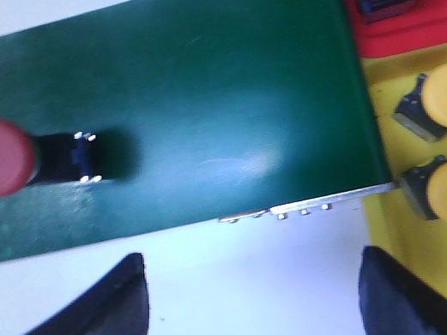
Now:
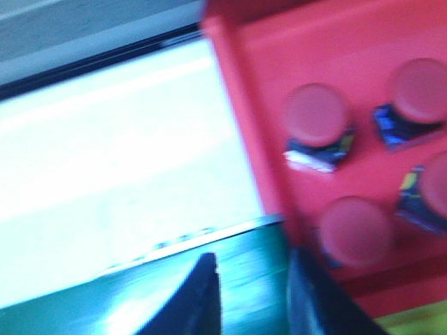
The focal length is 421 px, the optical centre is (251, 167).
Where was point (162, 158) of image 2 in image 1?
out of view
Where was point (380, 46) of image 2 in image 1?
out of view
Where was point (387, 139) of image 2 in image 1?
out of view
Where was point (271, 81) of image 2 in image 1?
out of view
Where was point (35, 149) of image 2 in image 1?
out of view
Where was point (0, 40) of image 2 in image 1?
out of view
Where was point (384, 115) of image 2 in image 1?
out of view
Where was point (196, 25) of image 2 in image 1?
out of view
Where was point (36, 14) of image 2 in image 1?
out of view
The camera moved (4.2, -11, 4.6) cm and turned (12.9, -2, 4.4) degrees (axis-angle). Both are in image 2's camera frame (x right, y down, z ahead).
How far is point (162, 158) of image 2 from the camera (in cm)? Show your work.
Same point in image 1: out of view, so can't triangulate
Depth ≈ 32.9 cm
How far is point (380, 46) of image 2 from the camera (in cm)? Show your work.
Same point in image 1: out of view, so can't triangulate
Depth ≈ 32.5 cm
